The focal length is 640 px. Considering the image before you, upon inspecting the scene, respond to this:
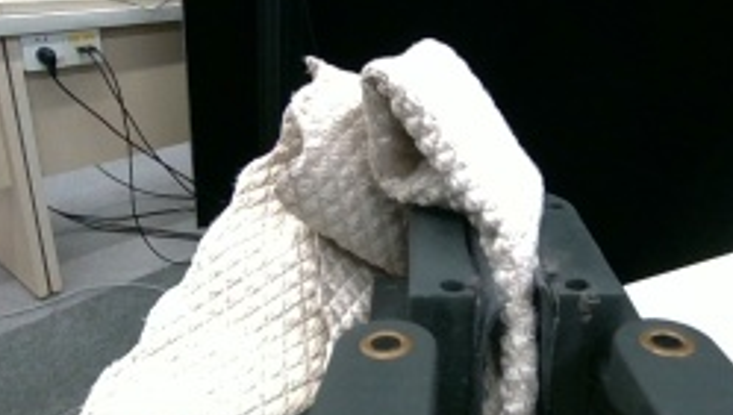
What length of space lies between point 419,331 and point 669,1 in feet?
3.456

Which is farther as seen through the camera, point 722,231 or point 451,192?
point 722,231

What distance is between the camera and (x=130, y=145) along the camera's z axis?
172.2cm

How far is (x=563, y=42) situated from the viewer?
1.091 m

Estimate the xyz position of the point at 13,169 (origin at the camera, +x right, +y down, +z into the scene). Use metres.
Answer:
(-0.818, -0.091, 1.580)

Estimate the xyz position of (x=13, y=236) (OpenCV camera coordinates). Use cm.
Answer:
(-89.5, 7.4, 173.2)

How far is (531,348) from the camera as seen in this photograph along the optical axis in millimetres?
87

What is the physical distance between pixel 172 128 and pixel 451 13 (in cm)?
89.5

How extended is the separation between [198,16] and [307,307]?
55.18 inches

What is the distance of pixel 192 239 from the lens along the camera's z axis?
2011 millimetres

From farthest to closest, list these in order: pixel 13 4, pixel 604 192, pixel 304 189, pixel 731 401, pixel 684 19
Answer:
1. pixel 13 4
2. pixel 604 192
3. pixel 684 19
4. pixel 304 189
5. pixel 731 401

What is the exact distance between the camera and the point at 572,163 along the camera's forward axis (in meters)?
1.147

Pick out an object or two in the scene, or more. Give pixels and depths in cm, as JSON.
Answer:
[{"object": "cloth", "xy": [298, 286], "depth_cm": 13.4}]

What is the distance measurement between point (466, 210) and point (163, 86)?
1.735m

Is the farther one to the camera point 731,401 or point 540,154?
point 540,154

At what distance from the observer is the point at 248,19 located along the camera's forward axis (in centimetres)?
146.8

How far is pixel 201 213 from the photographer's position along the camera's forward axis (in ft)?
5.491

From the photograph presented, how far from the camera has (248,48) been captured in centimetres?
150.3
